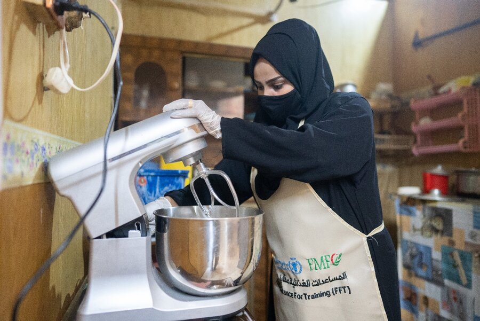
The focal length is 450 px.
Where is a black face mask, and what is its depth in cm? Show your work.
Location: (281, 106)
Opposite edges: (263, 110), (301, 101)
Apparent span = sqrt((301 - 263)**2 + (110 - 101)**2) = 39 px
True span ~ 11.4 cm
Depth = focal length * true span / apparent span = 450 * 11.4 / 39 = 131.5 cm
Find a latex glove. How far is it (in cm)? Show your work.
Location: (197, 112)
Opposite edges: (171, 102), (220, 125)
Apparent span = sqrt((220 - 171)**2 + (125 - 102)**2) = 54 px
True span ~ 11.4 cm
Depth = focal length * true span / apparent span = 450 * 11.4 / 54 = 95.0 cm
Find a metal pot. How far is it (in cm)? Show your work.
Location: (208, 247)
Opposite edges: (156, 249), (261, 245)
Apparent span = sqrt((261 - 156)**2 + (249 - 245)**2) = 105 px
True span ~ 20.6 cm
Depth = focal length * true span / apparent span = 450 * 20.6 / 105 = 88.3 cm
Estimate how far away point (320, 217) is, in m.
1.208
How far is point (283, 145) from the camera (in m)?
1.005
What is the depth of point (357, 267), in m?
1.194
